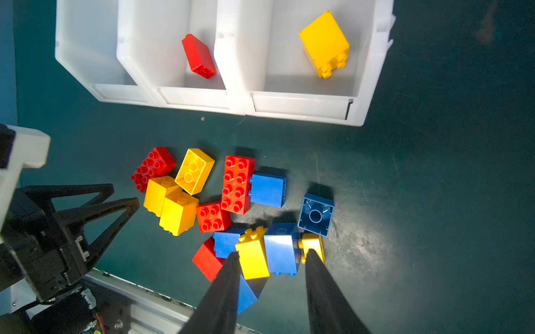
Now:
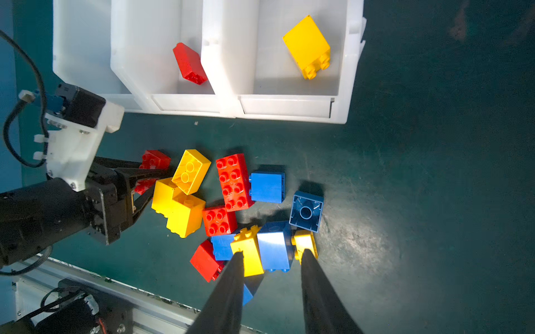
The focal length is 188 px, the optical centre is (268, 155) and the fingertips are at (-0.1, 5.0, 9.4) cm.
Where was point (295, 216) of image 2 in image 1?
[304, 219]
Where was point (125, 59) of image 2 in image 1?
[133, 49]
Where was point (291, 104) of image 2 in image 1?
[306, 103]
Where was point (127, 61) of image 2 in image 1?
[135, 51]
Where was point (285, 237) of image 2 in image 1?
[293, 241]
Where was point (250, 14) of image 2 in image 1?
[265, 7]
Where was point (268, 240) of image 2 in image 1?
[275, 242]
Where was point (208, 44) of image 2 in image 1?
[222, 37]
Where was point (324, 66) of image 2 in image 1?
[340, 65]
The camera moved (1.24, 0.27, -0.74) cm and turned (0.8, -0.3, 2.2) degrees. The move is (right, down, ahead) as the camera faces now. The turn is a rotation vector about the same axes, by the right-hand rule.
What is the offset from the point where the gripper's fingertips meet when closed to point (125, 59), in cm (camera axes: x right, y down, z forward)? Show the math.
In image 1: (133, 49)
Lens distortion: small
Corrected for the turn = (133, 49) rotated by (-0.8, 0.3, -2.2) degrees = (132, 58)
Parallax in x = 132 - 125 = 7 px, too small to triangulate
Depth ≈ 20.4 cm
Right of the camera ≈ -15.6 cm
Down from the camera ≈ -9.8 cm
From the fingertips = (right, down, depth) - fingertips = (-15.6, -9.8, 20.4) - (-0.1, 5.0, 9.4) = (-15.5, -14.8, 11.0) cm
Is that point where the fingertips would close? no
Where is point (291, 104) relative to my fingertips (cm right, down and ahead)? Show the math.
In image 1: (306, 103)
Lens distortion: small
Corrected for the turn = (306, 103) rotated by (-0.8, 0.3, -2.2) degrees = (305, 104)
Parallax in x = 305 - 291 = 14 px
Pixels from centre = 305 - 268 = 37 px
Depth = (focal length * move right - pixels from centre * move ahead) / parallax = (188 * 1.24 - 37 * (-0.74)) / 14 = (233.12 - (-27.38)) / 14 = 260.5 / 14 = 18.6 cm
Right of the camera ≈ 2.3 cm
Down from the camera ≈ -4.8 cm
From the fingertips = (right, down, depth) - fingertips = (2.3, -4.8, 18.6) - (-0.1, 5.0, 9.4) = (2.4, -9.8, 9.2) cm
Is that point where the fingertips would close? no
